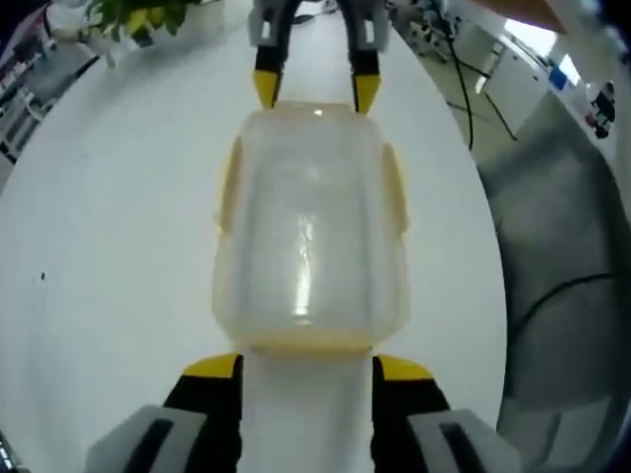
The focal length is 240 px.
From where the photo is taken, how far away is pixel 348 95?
300 millimetres

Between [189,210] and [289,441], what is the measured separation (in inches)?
8.96

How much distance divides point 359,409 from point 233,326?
0.123 metres

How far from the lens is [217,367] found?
88 mm

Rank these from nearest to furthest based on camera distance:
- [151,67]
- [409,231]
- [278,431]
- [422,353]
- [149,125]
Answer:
[278,431]
[422,353]
[409,231]
[149,125]
[151,67]

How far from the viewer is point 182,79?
0.315 meters

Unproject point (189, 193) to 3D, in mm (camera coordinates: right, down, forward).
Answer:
(-129, -45, 220)

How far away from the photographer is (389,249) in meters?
0.210

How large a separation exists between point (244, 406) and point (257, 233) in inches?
5.83

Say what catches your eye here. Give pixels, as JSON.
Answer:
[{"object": "clear plastic food container", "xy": [311, 231]}, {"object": "white round table", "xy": [96, 248]}]

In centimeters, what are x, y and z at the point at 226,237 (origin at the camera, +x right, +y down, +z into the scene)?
(-7.9, 0.0, 20.4)

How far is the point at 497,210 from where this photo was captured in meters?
0.259

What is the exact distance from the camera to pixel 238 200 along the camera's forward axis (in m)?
0.219

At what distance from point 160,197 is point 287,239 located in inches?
5.83

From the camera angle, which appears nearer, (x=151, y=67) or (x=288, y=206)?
(x=288, y=206)

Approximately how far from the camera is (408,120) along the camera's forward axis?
0.289 meters

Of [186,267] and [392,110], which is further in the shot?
[392,110]

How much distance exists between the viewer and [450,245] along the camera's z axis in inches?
8.55
